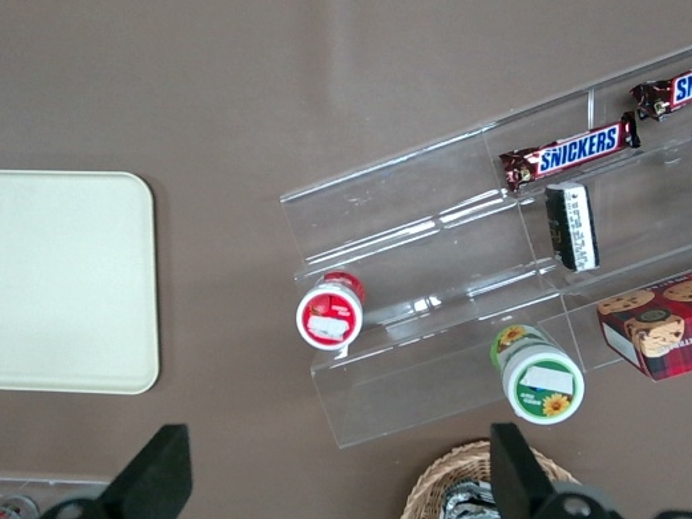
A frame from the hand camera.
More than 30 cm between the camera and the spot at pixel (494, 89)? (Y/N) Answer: Y.
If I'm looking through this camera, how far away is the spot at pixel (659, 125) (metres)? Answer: 0.516 m.
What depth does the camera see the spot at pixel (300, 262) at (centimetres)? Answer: 59.0 cm.
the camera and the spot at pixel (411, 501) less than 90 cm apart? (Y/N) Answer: Y.
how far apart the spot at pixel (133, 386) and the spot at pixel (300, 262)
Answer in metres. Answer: 0.250 m.
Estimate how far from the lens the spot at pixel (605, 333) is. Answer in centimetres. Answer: 43.1 cm.
